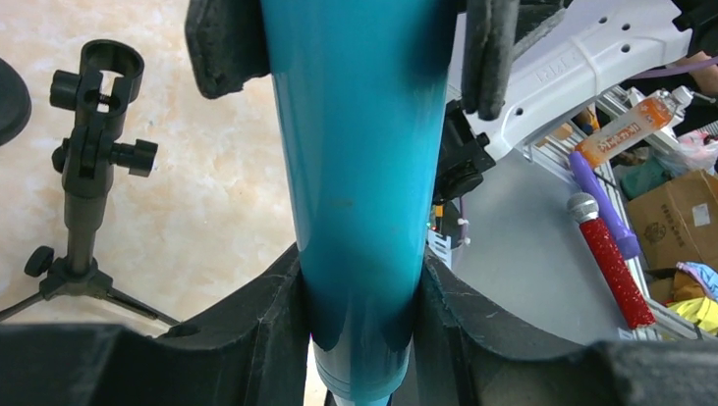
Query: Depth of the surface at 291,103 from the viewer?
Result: approximately 3.0 in
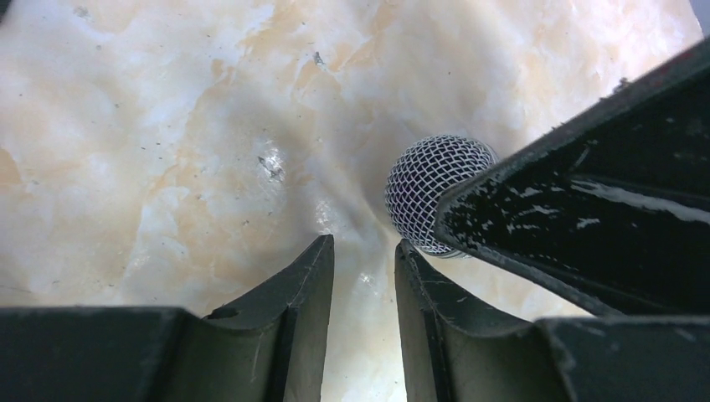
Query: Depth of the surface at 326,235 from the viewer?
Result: approximately 6.0 in
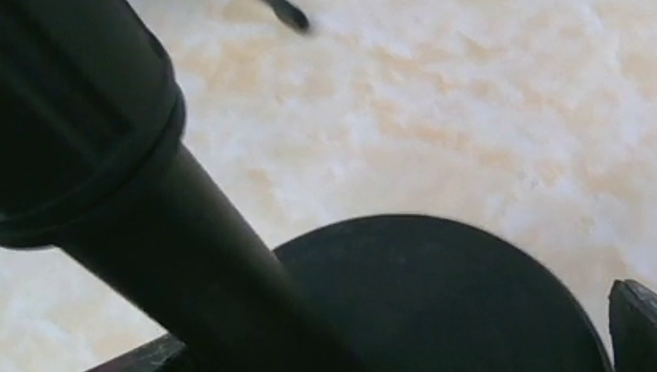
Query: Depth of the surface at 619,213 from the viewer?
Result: approximately 10.9 in
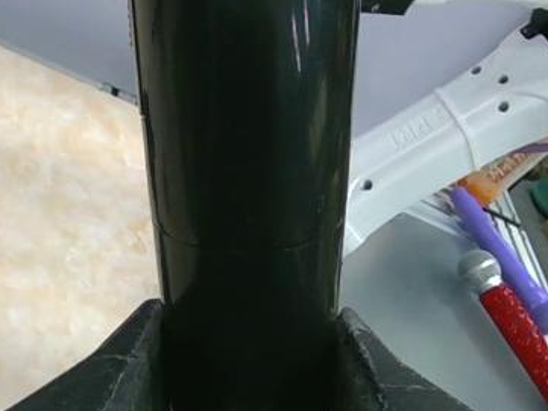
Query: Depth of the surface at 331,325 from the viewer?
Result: approximately 4.9 in
